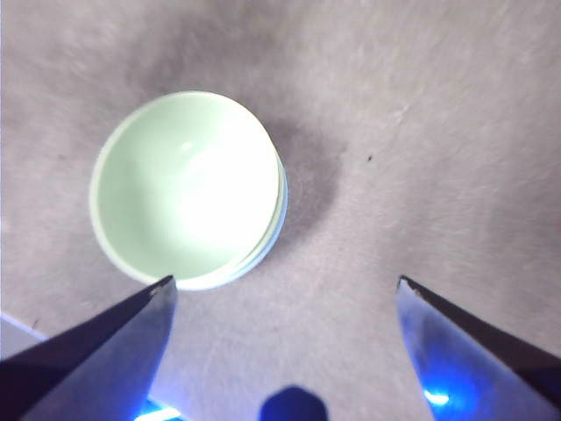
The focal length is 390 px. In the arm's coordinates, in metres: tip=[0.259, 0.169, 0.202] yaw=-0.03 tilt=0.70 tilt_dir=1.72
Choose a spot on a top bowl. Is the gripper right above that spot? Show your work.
Top bowl: at (183, 189)
Going straight down, the gripper lands at: (319, 317)
Offset right in the picture ≈ -0.117 m
Offset up in the picture ≈ 0.108 m
Picture right, in the arm's axes = (cos(yaw), sin(yaw)) = (cos(-0.03), sin(-0.03)) = (1.000, -0.030)
Picture up, in the arm's axes = (-sin(yaw), cos(yaw)) = (0.030, 1.000)
Move = offset right * picture right + offset up * picture up = -0.117 * (1.000, -0.030) + 0.108 * (0.030, 1.000) = (-0.114, 0.112) m
Goal = tip + move = (0.259, 0.169) + (-0.114, 0.112) = (0.145, 0.281) m
Length of the move = sqrt((-0.114)^2 + 0.112^2) = 0.160 m
Lined up (within 0.02 m)? 0.160 >= 0.02, so no
